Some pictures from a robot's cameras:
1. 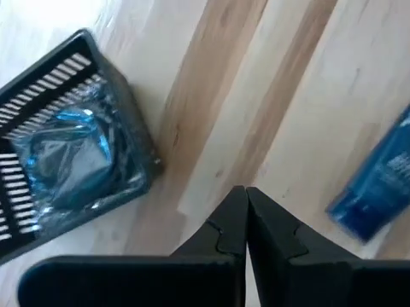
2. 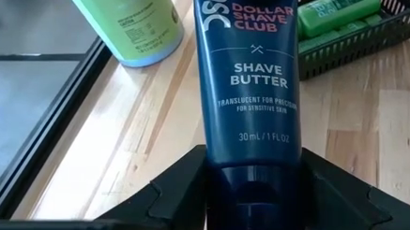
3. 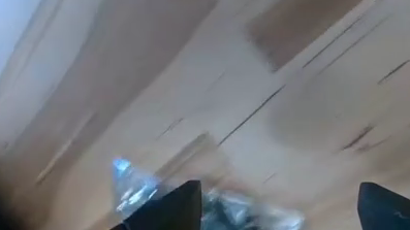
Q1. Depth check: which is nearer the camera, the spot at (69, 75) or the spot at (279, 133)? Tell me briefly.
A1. The spot at (279, 133), by the look of it.

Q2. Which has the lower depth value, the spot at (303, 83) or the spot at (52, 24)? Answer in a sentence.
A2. Pretty sure it's the spot at (303, 83).

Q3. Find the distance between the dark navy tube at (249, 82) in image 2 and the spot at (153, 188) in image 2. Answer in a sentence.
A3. They're about 4 cm apart.

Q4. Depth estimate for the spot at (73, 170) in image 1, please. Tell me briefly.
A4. About 22 cm from the camera.

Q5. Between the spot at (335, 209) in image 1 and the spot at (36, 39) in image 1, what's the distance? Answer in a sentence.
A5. I'd say 29 cm.

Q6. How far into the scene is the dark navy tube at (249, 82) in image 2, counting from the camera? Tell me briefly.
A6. Looks like 9 cm.

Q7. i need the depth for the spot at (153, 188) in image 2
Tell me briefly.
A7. 7 cm.

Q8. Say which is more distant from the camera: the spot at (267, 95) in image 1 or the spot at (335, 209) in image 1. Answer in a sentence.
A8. The spot at (267, 95) in image 1 lies farther out.

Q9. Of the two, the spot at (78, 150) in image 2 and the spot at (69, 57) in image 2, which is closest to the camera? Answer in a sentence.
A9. The spot at (78, 150) in image 2 is closest.

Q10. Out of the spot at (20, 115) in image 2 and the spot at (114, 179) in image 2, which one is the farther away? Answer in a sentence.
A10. The spot at (20, 115) in image 2 lies farther out.

